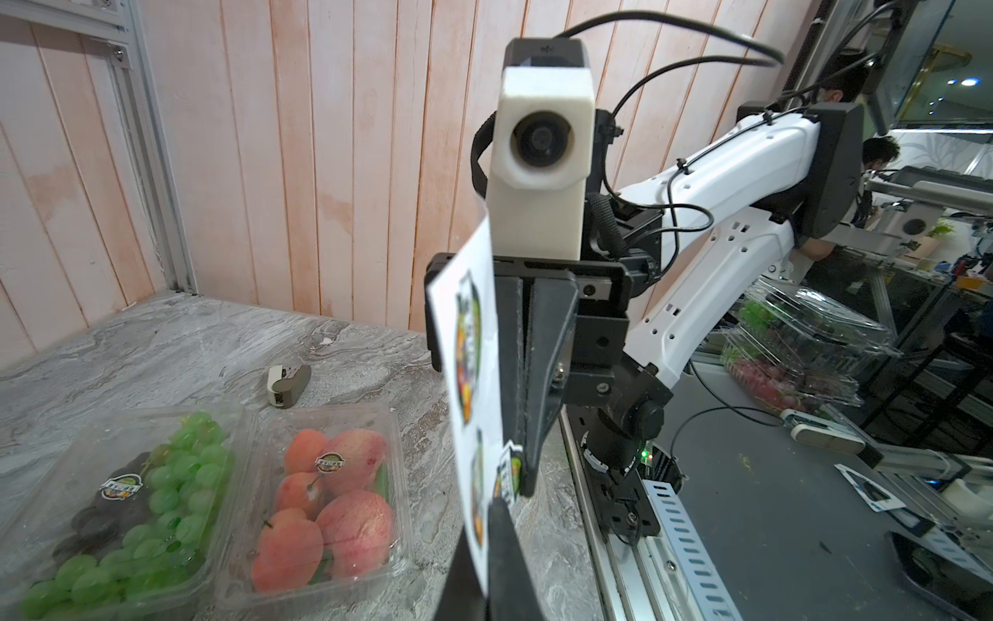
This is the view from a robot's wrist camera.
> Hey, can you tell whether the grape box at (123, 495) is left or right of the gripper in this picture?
left
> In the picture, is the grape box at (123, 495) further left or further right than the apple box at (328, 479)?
left
